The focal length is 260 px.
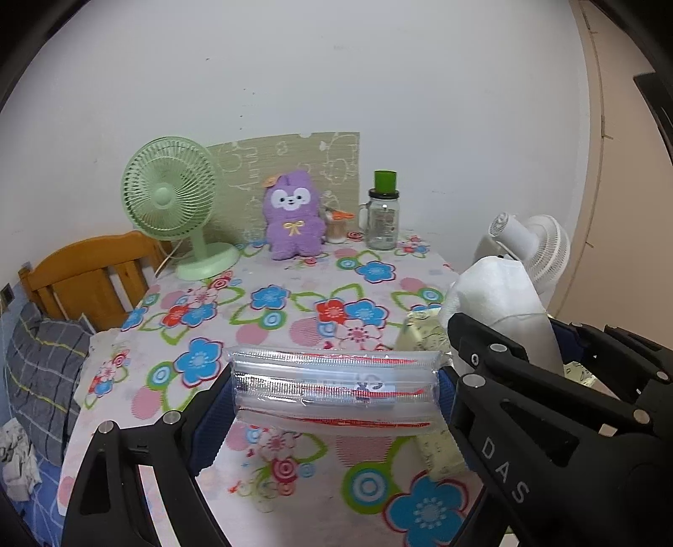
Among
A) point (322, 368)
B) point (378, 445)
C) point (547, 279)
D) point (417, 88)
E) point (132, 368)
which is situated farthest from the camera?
point (547, 279)

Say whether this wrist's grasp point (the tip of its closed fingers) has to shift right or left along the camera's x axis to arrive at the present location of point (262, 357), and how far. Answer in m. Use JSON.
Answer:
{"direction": "left", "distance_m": 0.031}

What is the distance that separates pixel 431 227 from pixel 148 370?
0.804 m

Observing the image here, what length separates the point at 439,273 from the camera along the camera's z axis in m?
0.521

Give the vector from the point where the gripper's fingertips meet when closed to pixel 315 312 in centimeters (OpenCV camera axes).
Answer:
(-3.9, -0.5, 29.3)

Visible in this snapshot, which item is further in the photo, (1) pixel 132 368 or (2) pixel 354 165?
(2) pixel 354 165

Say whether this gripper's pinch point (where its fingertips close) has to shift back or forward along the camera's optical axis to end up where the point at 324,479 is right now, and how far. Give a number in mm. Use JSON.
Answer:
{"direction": "forward", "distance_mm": 74}

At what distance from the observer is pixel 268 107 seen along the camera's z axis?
502mm

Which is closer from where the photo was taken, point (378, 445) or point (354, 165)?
point (378, 445)

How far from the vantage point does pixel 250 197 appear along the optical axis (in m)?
0.625

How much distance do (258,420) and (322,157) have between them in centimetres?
64.7

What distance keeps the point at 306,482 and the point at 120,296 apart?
35.14 inches

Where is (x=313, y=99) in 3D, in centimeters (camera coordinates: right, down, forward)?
(-6.4, -48.1, 51.0)

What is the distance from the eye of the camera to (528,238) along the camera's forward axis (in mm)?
615

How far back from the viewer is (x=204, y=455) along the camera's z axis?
63mm

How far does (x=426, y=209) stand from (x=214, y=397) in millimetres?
768

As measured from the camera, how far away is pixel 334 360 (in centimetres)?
10.5

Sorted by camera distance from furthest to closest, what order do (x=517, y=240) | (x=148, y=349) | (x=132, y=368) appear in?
(x=517, y=240), (x=148, y=349), (x=132, y=368)

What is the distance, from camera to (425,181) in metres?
0.672

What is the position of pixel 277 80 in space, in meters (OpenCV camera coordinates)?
(-0.152, -0.523, 0.462)

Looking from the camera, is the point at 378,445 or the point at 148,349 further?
the point at 148,349

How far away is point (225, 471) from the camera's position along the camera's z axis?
0.667ft

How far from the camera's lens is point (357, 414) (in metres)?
0.098

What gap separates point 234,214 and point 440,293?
55.3 centimetres

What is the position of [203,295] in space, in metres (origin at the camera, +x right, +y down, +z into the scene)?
(-0.272, 0.002, 0.472)

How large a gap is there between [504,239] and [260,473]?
787 mm

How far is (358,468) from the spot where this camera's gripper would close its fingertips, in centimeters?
16.2
